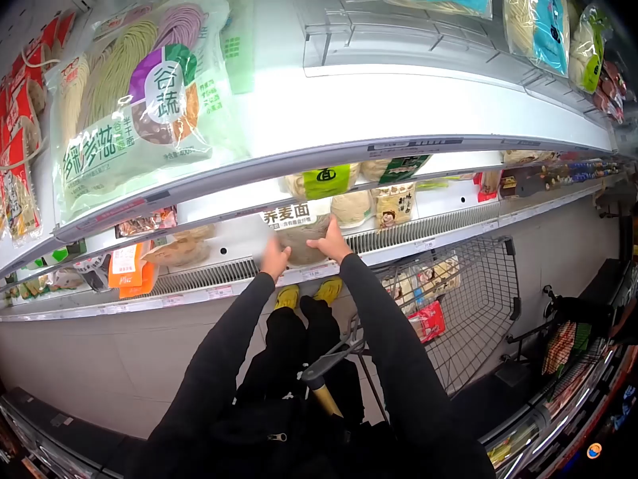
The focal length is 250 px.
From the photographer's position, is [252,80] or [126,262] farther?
[126,262]

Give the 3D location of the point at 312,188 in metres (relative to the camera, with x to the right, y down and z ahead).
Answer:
(-0.011, -0.089, 0.421)

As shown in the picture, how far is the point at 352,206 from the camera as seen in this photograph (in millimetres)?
780

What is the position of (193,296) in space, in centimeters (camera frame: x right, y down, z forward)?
(-47.0, 21.6, 82.3)

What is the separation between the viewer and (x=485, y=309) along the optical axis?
0.913 m

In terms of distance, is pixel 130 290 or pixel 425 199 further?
pixel 425 199

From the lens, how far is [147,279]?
0.634 metres

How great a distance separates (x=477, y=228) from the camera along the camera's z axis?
3.023 ft

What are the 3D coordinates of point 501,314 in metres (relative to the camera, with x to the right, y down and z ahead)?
(0.777, 0.315, 0.791)

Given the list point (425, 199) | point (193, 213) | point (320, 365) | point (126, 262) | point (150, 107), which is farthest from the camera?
point (425, 199)

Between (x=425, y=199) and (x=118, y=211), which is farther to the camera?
(x=425, y=199)

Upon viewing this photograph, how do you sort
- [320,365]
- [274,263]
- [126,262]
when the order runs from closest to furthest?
[320,365] < [274,263] < [126,262]

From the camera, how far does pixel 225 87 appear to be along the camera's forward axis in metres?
0.132

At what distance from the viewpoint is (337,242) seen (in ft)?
1.836

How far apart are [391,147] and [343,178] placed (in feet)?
0.760

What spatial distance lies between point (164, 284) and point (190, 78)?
927 millimetres

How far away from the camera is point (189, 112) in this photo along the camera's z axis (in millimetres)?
146

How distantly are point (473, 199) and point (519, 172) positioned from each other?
0.256 m

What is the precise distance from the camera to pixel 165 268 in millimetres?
785

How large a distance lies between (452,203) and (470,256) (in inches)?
9.29

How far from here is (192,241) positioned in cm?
62.9

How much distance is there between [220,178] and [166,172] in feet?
0.147

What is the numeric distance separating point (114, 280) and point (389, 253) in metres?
0.994
